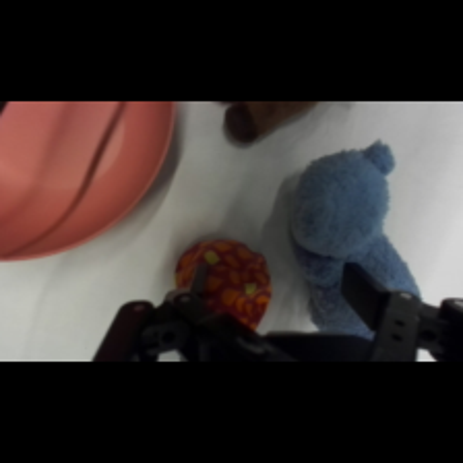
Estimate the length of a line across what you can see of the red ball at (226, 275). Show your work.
Real span ~ 7.1 cm
Opposite edges: (182, 254), (269, 297)
Apparent span = sqrt((269 - 182)**2 + (297 - 254)**2) = 97 px
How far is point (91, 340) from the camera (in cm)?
20.3
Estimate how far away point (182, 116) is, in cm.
19.5
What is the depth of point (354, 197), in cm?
14.2
